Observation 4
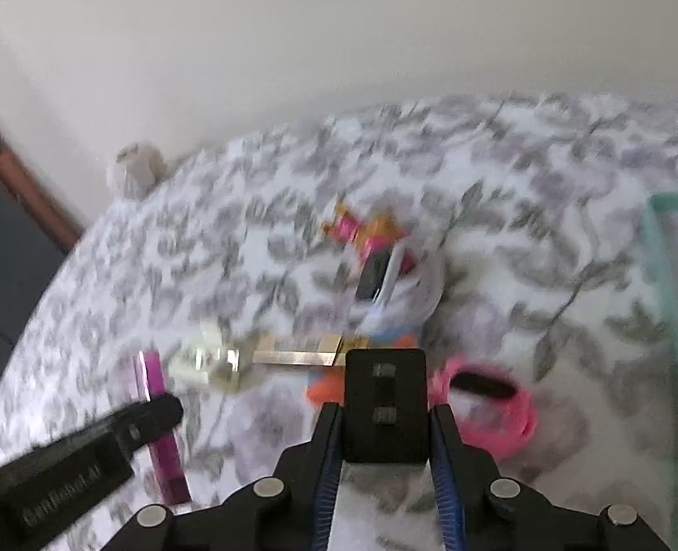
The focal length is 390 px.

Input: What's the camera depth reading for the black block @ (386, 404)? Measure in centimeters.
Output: around 11.1 cm
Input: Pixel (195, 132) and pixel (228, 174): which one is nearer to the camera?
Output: pixel (228, 174)
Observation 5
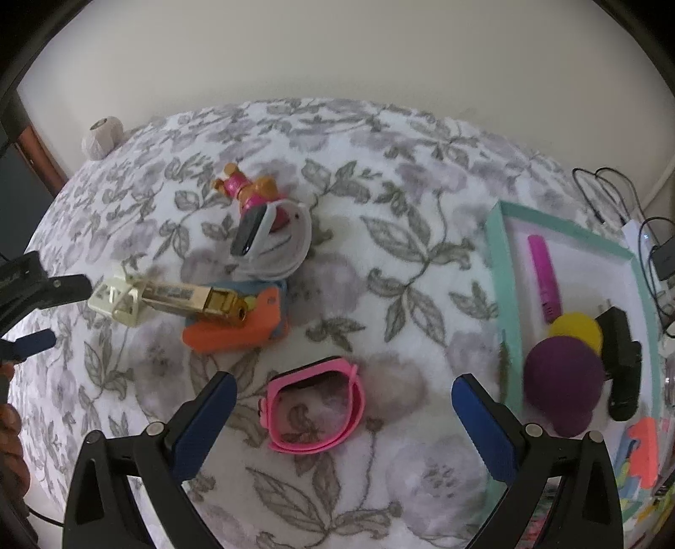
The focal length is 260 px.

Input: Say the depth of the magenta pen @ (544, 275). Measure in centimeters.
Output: around 16.1 cm
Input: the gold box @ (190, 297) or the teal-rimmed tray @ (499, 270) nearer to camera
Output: the gold box
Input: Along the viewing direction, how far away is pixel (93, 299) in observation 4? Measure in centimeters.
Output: around 49.1 cm
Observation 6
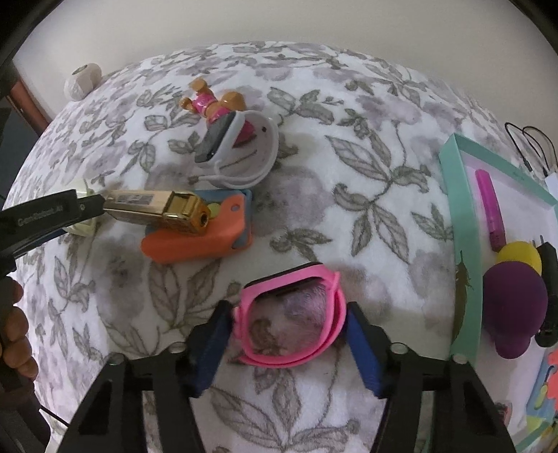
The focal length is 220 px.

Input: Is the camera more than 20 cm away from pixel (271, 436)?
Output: no
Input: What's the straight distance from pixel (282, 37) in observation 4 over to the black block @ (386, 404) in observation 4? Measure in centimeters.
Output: around 51.5 cm
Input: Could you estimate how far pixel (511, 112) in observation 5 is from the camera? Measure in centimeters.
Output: around 25.2 cm
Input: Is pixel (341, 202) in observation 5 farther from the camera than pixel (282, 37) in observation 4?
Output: no
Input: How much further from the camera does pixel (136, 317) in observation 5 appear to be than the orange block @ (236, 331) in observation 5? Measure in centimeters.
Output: around 2.7 cm
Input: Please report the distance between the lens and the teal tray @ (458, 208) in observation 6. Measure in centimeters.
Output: around 12.1 cm
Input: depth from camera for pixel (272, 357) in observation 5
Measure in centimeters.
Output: around 15.6 cm
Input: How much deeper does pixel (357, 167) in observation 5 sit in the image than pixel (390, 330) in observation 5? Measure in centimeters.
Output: around 6.4 cm
